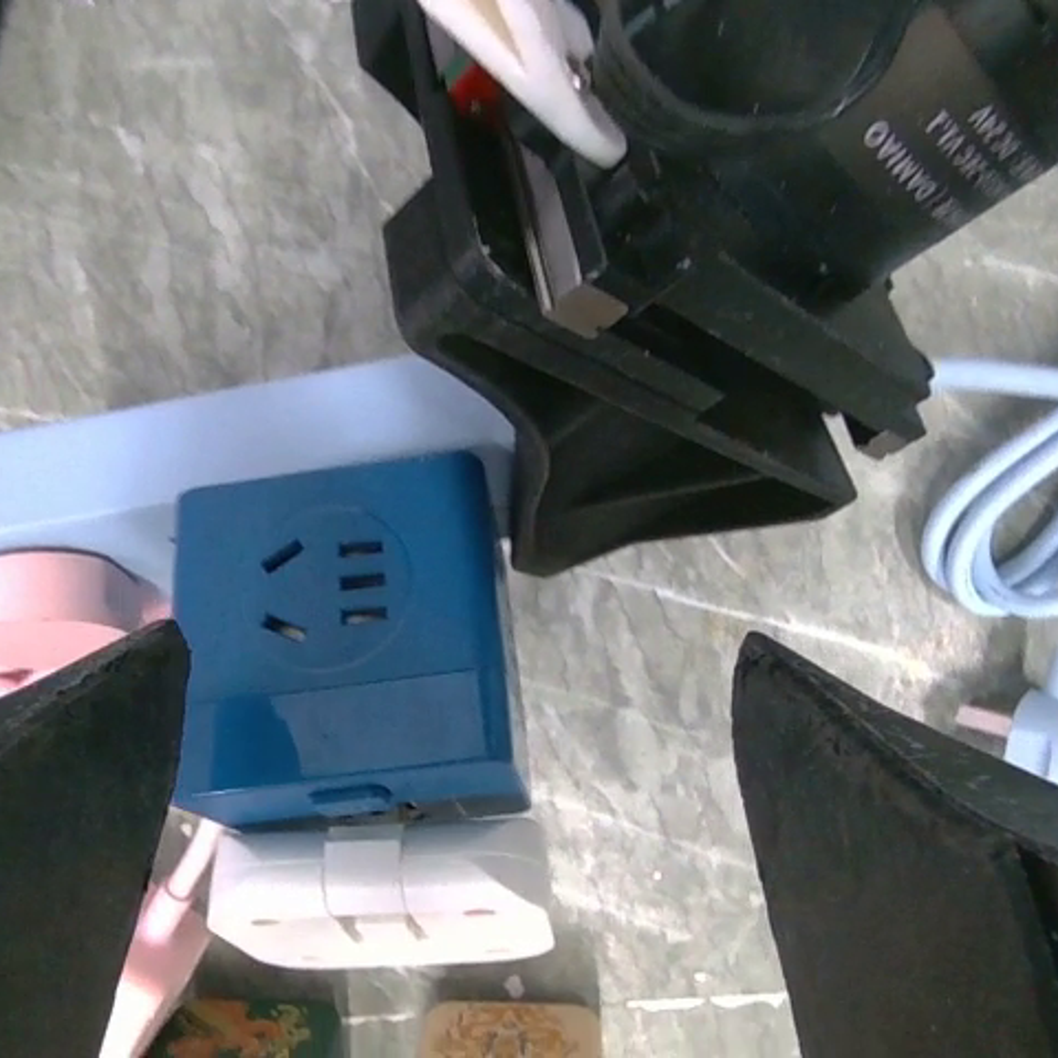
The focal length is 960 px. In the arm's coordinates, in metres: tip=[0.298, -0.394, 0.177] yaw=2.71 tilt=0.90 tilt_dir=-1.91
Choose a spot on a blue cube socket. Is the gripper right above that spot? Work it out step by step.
Blue cube socket: at (340, 600)
Going straight down, the gripper lands at: (470, 638)
Error right in the image ~ -0.024 m
Error up in the image ~ 0.006 m
Image right, in the arm's axes = (cos(yaw), sin(yaw)) = (cos(2.71), sin(2.71)) = (-0.908, 0.418)
Image up, in the arm's axes = (-sin(yaw), cos(yaw)) = (-0.418, -0.908)
Move = error right * image right + error up * image up = -0.024 * (-0.908, 0.418) + 0.006 * (-0.418, -0.908) = (0.019, -0.015) m
New position = tip + move = (0.298, -0.394) + (0.019, -0.015) = (0.317, -0.409) m
Length of the move = sqrt(0.019**2 + (-0.015)**2) = 0.024 m
Lined up (within 0.02 m)? 0.024 >= 0.02, so no
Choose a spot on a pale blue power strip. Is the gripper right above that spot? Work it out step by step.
Pale blue power strip: at (69, 486)
Going straight down, the gripper lands at: (470, 638)
Error right in the image ~ -0.090 m
Error up in the image ~ 0.027 m
Image right, in the arm's axes = (cos(yaw), sin(yaw)) = (cos(2.71), sin(2.71)) = (-0.908, 0.418)
Image up, in the arm's axes = (-sin(yaw), cos(yaw)) = (-0.418, -0.908)
Move = error right * image right + error up * image up = -0.090 * (-0.908, 0.418) + 0.027 * (-0.418, -0.908) = (0.070, -0.062) m
New position = tip + move = (0.298, -0.394) + (0.070, -0.062) = (0.368, -0.456) m
Length of the move = sqrt(0.070**2 + (-0.062)**2) = 0.094 m
Lined up (within 0.02 m)? 0.094 >= 0.02, so no
